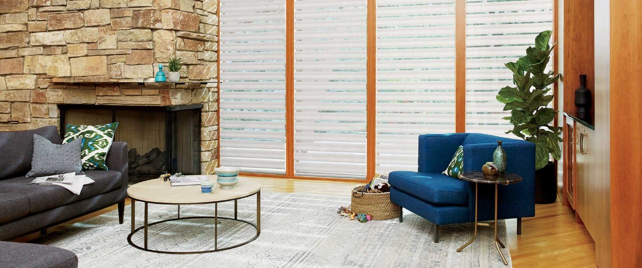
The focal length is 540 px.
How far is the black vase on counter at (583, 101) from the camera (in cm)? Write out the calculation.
Edges: (583, 74), (583, 121)
Physical span: about 39.3 cm
Span in pixels = 121 - 74 = 47 px
Distance = focal length * physical span / span in pixels = 540 * 39.3 / 47 = 451.5 cm
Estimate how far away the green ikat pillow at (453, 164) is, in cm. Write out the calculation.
Edges: (463, 146), (445, 175)
Physical span: about 27.4 cm
Span in pixels = sqrt((463 - 445)^2 + (175 - 146)^2) = 34 px
Distance = focal length * physical span / span in pixels = 540 * 27.4 / 34 = 435.2 cm
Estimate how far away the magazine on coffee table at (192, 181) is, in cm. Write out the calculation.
Edges: (169, 181), (209, 180)
Physical span: about 31.4 cm
Span in pixels = sqrt((209 - 169)^2 + (181 - 180)^2) = 40 px
Distance = focal length * physical span / span in pixels = 540 * 31.4 / 40 = 423.9 cm
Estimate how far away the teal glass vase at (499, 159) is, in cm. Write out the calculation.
Edges: (499, 140), (499, 173)
Physical span: about 22.4 cm
Span in pixels = 173 - 140 = 33 px
Distance = focal length * physical span / span in pixels = 540 * 22.4 / 33 = 366.5 cm
